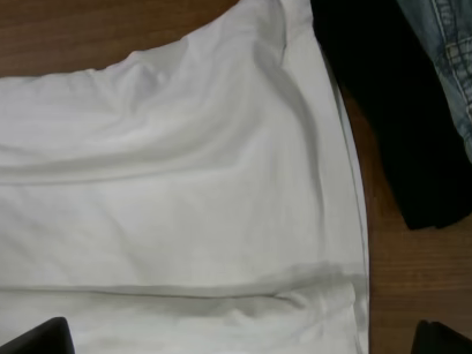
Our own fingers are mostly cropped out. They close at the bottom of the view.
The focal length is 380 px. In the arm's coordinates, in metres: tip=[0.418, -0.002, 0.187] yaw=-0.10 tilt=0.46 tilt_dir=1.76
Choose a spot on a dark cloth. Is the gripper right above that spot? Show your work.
Dark cloth: at (375, 55)
Going straight down, the gripper lands at: (287, 250)
Offset right in the image ≈ 0.059 m
Offset up in the image ≈ 0.135 m
Image right, in the arm's axes = (cos(yaw), sin(yaw)) = (cos(-0.10), sin(-0.10)) = (0.995, -0.100)
Image up, in the arm's axes = (-sin(yaw), cos(yaw)) = (0.100, 0.995)
Move = offset right × image right + offset up × image up = 0.059 × (0.995, -0.100) + 0.135 × (0.100, 0.995) = (0.072, 0.128) m
New position = tip + move = (0.418, -0.002) + (0.072, 0.128) = (0.490, 0.126) m
Distance to move = √(0.072² + 0.128²) = 0.147 m
Lined up (within 0.02 m)? 0.147 ≥ 0.02, so no
